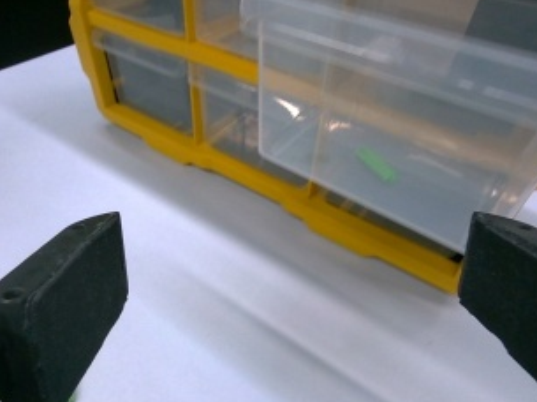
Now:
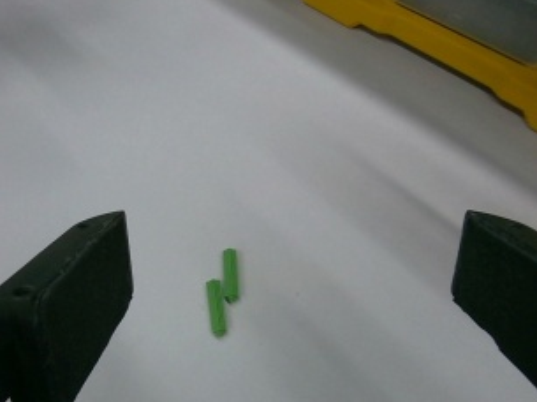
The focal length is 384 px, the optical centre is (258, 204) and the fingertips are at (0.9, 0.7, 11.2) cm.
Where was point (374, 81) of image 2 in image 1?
[200, 206]
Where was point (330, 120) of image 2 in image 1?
[164, 242]
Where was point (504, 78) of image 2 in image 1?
[283, 197]
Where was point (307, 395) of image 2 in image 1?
out of view
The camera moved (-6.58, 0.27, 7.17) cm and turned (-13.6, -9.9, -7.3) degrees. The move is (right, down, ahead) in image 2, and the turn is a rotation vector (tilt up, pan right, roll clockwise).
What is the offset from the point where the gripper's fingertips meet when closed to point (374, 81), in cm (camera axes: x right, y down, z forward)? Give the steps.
Same point in image 1: (200, 206)
Lens distortion: small
With the camera's turn undone = (200, 206) rotated by (13.6, 9.9, 7.3) degrees = (272, 110)
Disparity in x = 272 − 374 = -102 px
Pixels from centre = 272 − 258 = 14 px
Depth = (focal length × move right − pixels from centre × move ahead) ÷ disparity = (384 × (-6.58) − 14 × 7.17) ÷ (-102) = (-2526.72 − 100.38) ÷ (-102) = -2627.1 ÷ (-102) = 25.8 cm
Right of the camera = (x − centre x) × depth ÷ focal length = (374 − 258) × 25.8 ÷ 384 = 7.8 cm
Down from the camera = (y − centre y) × depth ÷ focal length = (81 − 204) × 25.8 ÷ 384 = -8.3 cm
From the fingertips = (right, down, depth) − fingertips = (7.8, -8.3, 25.8) − (0.9, 0.7, 11.2) = (6.9, -9.0, 14.6) cm
If I closed now, would that point be between the fingertips? no
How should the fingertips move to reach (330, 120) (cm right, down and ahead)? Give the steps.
Same point in image 1: (164, 242)
Lens distortion: small
With the camera's turn undone = (164, 242) rotated by (13.6, 9.9, 7.3) degrees = (234, 143)
Disparity in x = 234 − 330 = -96 px
Pixels from centre = 234 − 258 = -24 px
Depth = (focal length × move right − pixels from centre × move ahead) ÷ disparity = (384 × (-6.58) − (-24) × 7.17) ÷ (-96) = (-2526.72 − (-172.08)) ÷ (-96) = -2354.64 ÷ (-96) = 24.5 cm
Right of the camera = (x − centre x) × depth ÷ focal length = (330 − 258) × 24.5 ÷ 384 = 4.6 cm
Down from the camera = (y − centre y) × depth ÷ focal length = (120 − 204) × 24.5 ÷ 384 = -5.4 cm
From the fingertips = (right, down, depth) − fingertips = (4.6, -5.4, 24.5) − (0.9, 0.7, 11.2) = (3.7, -6.1, 13.3) cm
If I closed now, would that point be between the fingertips? no
